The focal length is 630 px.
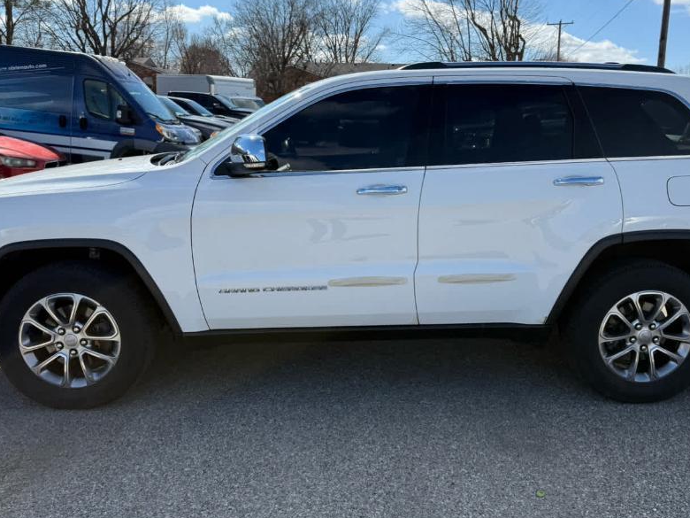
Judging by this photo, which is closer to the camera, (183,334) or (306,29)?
(183,334)

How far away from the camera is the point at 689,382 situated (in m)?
3.42

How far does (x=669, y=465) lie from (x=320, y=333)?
1787mm

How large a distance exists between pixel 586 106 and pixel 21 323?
128 inches

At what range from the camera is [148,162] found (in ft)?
12.3

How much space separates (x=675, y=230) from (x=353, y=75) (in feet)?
6.23

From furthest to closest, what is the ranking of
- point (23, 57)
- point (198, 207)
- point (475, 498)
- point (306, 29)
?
point (306, 29), point (23, 57), point (198, 207), point (475, 498)

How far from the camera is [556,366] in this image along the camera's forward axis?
406cm

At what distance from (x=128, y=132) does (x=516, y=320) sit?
857cm

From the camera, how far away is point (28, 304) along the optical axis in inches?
132

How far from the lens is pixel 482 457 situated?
9.71 ft

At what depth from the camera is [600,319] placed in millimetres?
3343

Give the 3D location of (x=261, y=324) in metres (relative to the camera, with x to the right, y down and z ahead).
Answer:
(-0.44, 0.35, 3.35)

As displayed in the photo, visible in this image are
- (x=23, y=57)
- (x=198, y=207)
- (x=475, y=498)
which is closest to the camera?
(x=475, y=498)

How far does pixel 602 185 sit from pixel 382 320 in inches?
53.7

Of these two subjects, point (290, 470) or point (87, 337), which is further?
point (87, 337)

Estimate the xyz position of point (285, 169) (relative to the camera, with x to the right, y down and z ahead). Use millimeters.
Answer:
(-313, -471, 3302)

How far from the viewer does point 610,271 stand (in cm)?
334

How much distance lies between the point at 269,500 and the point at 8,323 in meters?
1.75

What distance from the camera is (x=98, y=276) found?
3.33 m

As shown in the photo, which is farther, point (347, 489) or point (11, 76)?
point (11, 76)

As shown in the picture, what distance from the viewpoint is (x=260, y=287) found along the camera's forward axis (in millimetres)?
3273

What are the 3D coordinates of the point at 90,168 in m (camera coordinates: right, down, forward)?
(-1.48, -0.53, 3.68)
